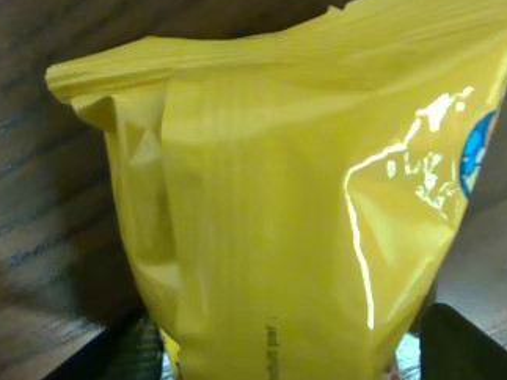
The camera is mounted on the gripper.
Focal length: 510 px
1. What is the vertical displacement of the plain yellow glossy pillow packet from the gripper axis in the tool frame?
up by 4.6 cm
